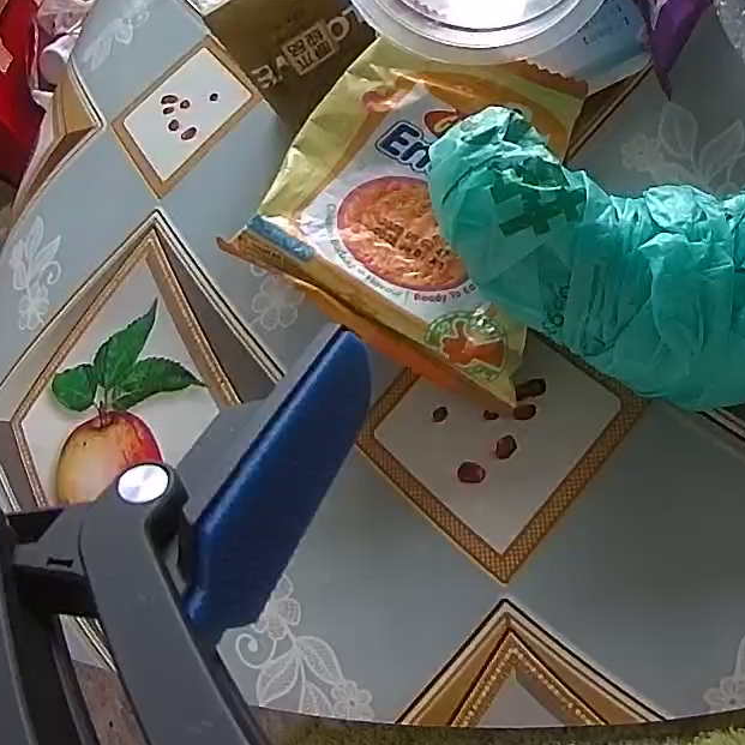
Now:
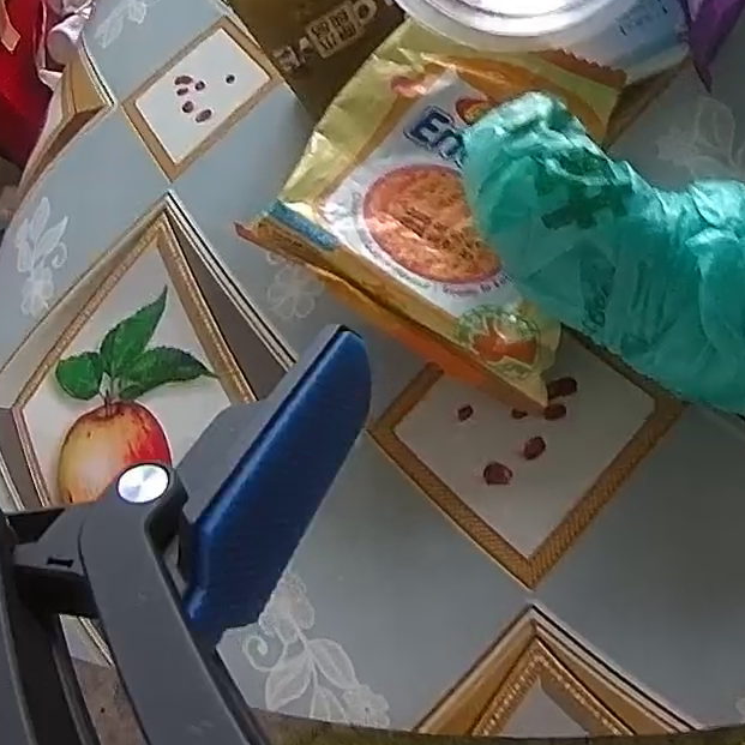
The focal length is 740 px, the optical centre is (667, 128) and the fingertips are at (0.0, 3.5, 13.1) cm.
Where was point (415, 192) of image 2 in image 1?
[388, 203]
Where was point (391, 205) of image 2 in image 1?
[365, 216]
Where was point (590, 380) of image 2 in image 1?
[559, 381]
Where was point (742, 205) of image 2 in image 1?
[693, 209]
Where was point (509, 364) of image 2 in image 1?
[478, 366]
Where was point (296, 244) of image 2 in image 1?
[275, 255]
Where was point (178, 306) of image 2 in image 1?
[167, 319]
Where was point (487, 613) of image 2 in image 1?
[464, 608]
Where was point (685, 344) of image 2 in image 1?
[640, 344]
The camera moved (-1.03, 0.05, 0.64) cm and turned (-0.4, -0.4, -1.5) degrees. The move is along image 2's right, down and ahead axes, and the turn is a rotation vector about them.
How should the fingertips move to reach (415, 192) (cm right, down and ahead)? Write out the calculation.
In image 1: (388, 203)
Lens distortion: too large to triangulate
Depth ≈ 20.0 cm
Right of the camera ≈ -7.1 cm
Down from the camera ≈ 1.8 cm
From the fingertips = (right, down, depth) − fingertips = (-7.1, 1.8, 20.0) − (0.0, 3.5, 13.1) = (-7.1, -1.7, 6.9) cm
Is that point where the fingertips would close? no
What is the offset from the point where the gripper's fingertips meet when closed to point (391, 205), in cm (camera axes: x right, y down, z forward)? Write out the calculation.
In image 1: (365, 216)
Lens distortion: too large to triangulate
Depth ≈ 19.6 cm
Right of the camera ≈ -7.7 cm
Down from the camera ≈ 2.1 cm
From the fingertips = (right, down, depth) − fingertips = (-7.7, 2.1, 19.6) − (0.0, 3.5, 13.1) = (-7.7, -1.4, 6.5) cm
Is that point where the fingertips would close? no
